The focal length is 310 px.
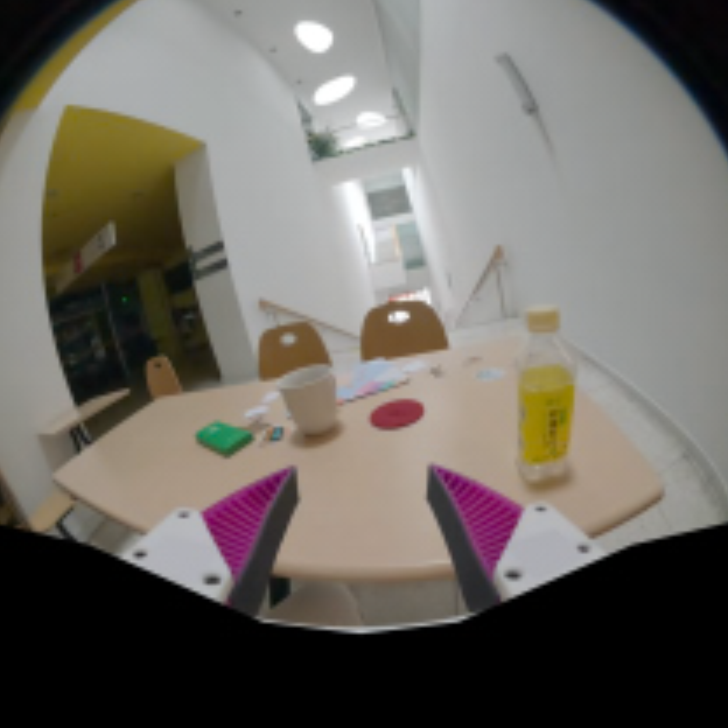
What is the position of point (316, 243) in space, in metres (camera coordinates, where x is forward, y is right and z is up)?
(5.349, -0.876, 2.242)

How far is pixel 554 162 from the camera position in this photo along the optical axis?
1.514 m

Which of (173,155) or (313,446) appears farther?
(173,155)

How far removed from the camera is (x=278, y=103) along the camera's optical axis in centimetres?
408.1

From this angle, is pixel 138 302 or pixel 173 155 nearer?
pixel 173 155

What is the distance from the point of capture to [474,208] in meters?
3.735

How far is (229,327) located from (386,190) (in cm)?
429.6

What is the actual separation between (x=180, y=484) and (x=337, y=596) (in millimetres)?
352

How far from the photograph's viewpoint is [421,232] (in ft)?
18.867

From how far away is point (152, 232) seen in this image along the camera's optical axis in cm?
457.0

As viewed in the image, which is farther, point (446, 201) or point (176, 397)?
point (446, 201)

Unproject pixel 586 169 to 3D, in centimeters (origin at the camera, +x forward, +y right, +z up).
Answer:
(120.0, 140.4, 120.1)

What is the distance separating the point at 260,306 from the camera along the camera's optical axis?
12.978 feet

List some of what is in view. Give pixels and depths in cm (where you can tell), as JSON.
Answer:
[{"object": "round light-wood table", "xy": [355, 491], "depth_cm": 33.4}, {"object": "round red coaster", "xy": [397, 414], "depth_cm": 48.8}, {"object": "clear plastic bottle", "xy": [544, 400]}, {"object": "white cup", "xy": [313, 400], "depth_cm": 45.3}]

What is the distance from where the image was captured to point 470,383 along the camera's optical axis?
0.539 meters

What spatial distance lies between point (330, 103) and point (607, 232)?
6.507 metres

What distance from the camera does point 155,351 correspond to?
5.981 meters

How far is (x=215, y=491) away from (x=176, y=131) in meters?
4.067
